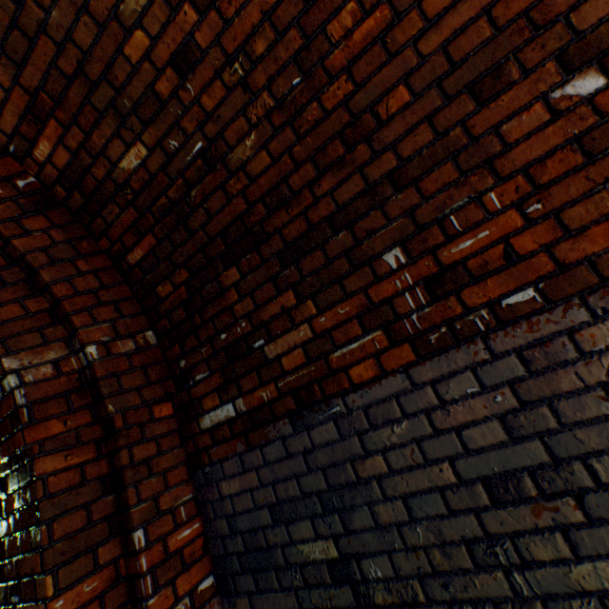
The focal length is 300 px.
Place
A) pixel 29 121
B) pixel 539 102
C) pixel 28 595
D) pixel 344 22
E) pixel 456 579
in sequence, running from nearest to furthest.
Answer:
pixel 539 102 → pixel 456 579 → pixel 344 22 → pixel 28 595 → pixel 29 121

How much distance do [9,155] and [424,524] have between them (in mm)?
2838

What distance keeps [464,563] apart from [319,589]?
2.24ft

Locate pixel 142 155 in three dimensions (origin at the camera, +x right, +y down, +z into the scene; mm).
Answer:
(-881, -809, 1654)

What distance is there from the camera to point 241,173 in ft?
5.05

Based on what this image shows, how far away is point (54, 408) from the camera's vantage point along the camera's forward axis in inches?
59.6

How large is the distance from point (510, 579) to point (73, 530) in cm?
179

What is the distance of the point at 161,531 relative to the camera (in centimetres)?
152

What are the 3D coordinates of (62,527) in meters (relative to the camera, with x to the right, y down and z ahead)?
(-1.08, 1.00, 1.36)

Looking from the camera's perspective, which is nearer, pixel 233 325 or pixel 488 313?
pixel 488 313

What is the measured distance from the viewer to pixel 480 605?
42.5 inches

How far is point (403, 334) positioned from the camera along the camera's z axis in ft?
4.13

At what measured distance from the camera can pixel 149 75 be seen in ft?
4.82

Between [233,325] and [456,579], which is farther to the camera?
[233,325]

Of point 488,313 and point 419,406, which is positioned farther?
point 419,406

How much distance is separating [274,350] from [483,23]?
1549 millimetres

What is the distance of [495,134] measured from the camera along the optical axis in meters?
1.11

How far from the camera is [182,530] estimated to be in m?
1.60

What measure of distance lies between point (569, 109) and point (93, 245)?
7.93 feet

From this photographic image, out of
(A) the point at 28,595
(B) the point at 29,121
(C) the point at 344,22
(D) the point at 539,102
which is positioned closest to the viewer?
(D) the point at 539,102

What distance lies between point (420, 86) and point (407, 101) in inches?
2.5

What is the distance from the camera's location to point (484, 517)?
109cm

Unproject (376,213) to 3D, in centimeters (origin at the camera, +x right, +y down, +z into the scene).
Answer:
(31, -39, 131)
